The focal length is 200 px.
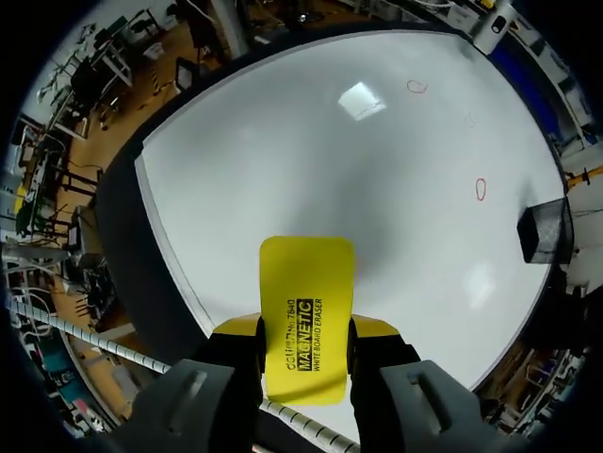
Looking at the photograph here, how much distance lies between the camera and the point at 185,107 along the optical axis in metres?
0.197

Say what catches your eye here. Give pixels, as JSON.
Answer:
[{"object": "holder", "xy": [546, 231]}]

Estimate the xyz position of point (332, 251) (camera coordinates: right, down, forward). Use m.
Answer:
(0.012, 0.010, 0.092)

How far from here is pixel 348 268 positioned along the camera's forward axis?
0.298 feet

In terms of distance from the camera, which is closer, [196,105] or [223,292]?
[223,292]

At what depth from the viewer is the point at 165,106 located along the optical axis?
203 mm

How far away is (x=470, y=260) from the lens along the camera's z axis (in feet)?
0.550

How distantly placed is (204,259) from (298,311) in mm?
131

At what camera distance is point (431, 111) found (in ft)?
0.611

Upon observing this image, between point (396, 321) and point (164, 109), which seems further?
point (164, 109)

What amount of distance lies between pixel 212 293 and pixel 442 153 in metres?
0.294

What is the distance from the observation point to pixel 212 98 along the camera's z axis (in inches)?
7.69

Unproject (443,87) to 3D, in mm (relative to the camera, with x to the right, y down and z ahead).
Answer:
(214, -224, 192)

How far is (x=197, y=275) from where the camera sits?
17.5cm

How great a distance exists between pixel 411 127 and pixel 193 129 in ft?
0.848

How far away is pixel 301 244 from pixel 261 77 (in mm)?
236

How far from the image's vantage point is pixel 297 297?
8.8 centimetres
